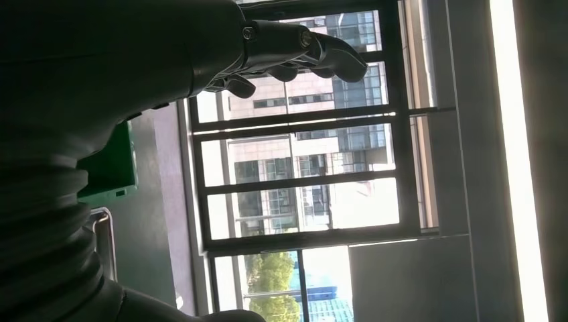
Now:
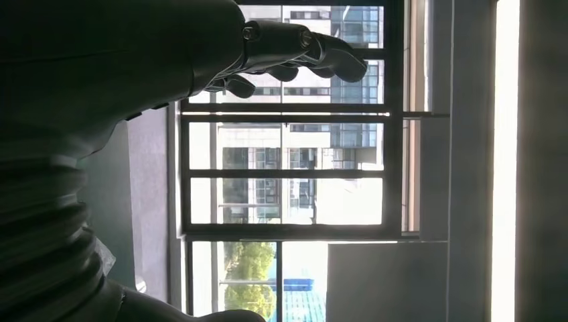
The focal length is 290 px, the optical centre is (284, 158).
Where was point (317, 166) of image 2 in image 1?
[328, 172]
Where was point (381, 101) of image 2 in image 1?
[385, 101]
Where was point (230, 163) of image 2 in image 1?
[242, 177]
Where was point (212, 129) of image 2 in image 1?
[222, 145]
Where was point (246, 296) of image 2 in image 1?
[270, 309]
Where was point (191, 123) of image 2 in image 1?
[202, 142]
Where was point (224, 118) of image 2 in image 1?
[232, 134]
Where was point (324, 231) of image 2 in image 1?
[342, 235]
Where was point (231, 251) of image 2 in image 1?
[251, 265]
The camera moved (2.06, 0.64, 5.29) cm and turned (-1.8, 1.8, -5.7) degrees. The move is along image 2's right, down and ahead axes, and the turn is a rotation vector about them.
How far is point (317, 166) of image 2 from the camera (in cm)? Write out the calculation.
Match in image 1: (328, 172)
Lens distortion: small
With the camera's turn undone = (328, 172) rotated by (1.8, -1.8, 5.7) degrees = (318, 167)
Parallax in x = 318 - 317 = 1 px, too small to triangulate
Depth ≈ 319.2 cm
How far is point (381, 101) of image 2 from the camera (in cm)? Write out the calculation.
Match in image 1: (385, 101)
Lens distortion: small
With the camera's turn undone = (385, 101) rotated by (1.8, -1.8, 5.7) degrees = (381, 102)
Parallax in y = 102 - 101 = 1 px, too small to triangulate
Depth ≈ 307.4 cm
